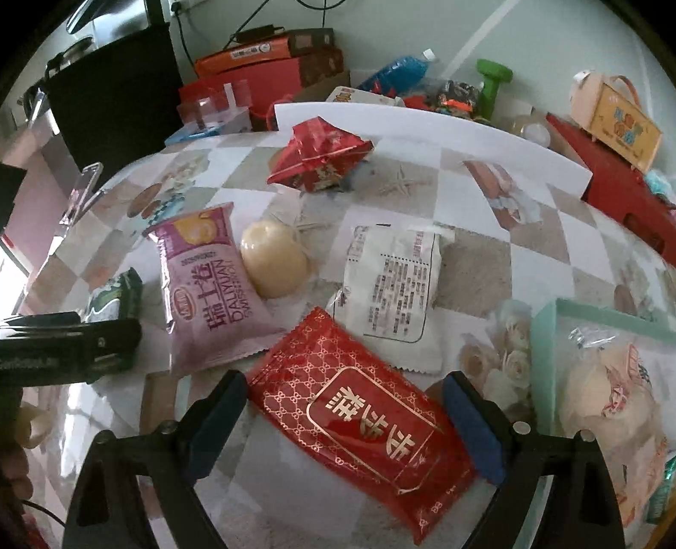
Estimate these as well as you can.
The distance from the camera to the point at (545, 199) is 19 centimeters.
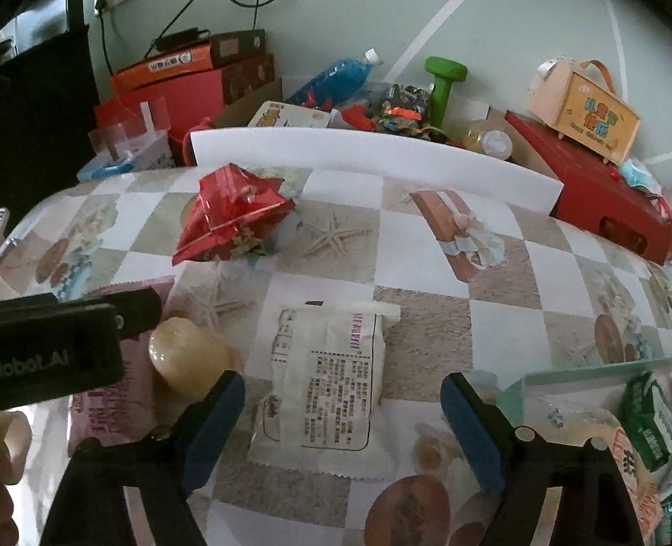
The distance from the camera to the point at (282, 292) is 17 centimeters.
